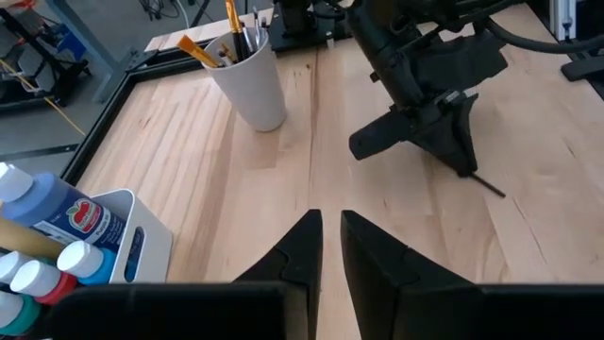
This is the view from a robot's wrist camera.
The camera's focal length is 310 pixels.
Input: Which sits in front relative to the camera, the spot at column 489, row 76 or the tub at column 157, row 244?
Output: The spot at column 489, row 76.
Input: Next, the distance between the spot at column 176, row 15 and the tub at column 157, row 244.
Output: Roughly 130.6 inches.
Input: is the spot at column 130, row 259 more distant from the lens than the spot at column 176, row 15
(Y/N)
Output: N.
Input: So which is further, the spot at column 346, row 229 or the spot at column 385, row 271?
Output: The spot at column 346, row 229.
Input: Pick the farther one: the spot at column 75, row 48 or the spot at column 360, row 89.
Output: The spot at column 75, row 48.
Input: How far apart are the spot at column 385, row 271 and the spot at column 489, row 76 in real space, point to point?
Output: Roughly 10.5 inches.
